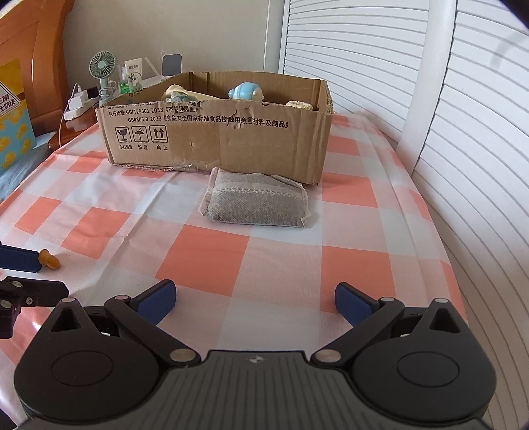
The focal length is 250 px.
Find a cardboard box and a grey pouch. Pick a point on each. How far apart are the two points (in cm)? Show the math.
Cardboard box: at (218, 139), depth ≈ 21.2 cm
Grey pouch: at (256, 207), depth ≈ 19.2 cm
Gap across the image ≈ 7.2 cm
Depth gap = 21.2 − 19.2 = 2.0 cm
Straight-line distance = √(gap across the image² + depth gap²) = √(7.2² + 2.0²) = 7.5 cm
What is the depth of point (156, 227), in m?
0.188
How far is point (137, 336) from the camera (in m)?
0.065
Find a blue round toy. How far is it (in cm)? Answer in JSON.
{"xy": [246, 91], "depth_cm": 33.9}
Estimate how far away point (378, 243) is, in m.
0.180
